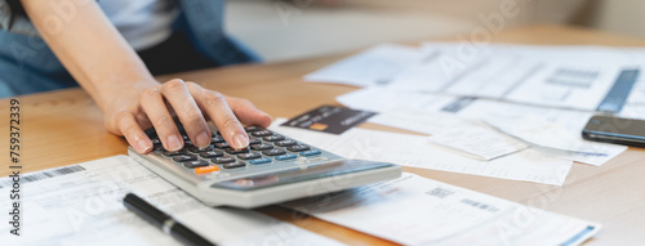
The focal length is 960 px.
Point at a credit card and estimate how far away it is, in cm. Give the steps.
Pixel: (329, 119)
Edges: (283, 124), (376, 113)
Span in the image = √((376 - 283)² + (124 - 113)²) = 94 px
Real span ≈ 7.1 cm
Distance from the camera = focal length × real span / span in the image = 960 × 7.1 / 94 = 72.5 cm
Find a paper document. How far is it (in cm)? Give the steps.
Pixel: (430, 155)
Edges: (272, 129), (566, 173)
Span in the image = √((566 - 272)² + (173 - 129)²) = 297 px
Real span ≈ 19.8 cm
Distance from the camera = focal length × real span / span in the image = 960 × 19.8 / 297 = 64.0 cm
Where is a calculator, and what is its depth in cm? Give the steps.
Pixel: (259, 170)
Edges: (128, 152), (399, 175)
Span in the image = √((399 - 128)² + (175 - 152)²) = 272 px
Real span ≈ 15.8 cm
Distance from the camera = focal length × real span / span in the image = 960 × 15.8 / 272 = 55.8 cm
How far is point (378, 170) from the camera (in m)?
0.55
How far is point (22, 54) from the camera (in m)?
0.89
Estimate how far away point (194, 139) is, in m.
0.62
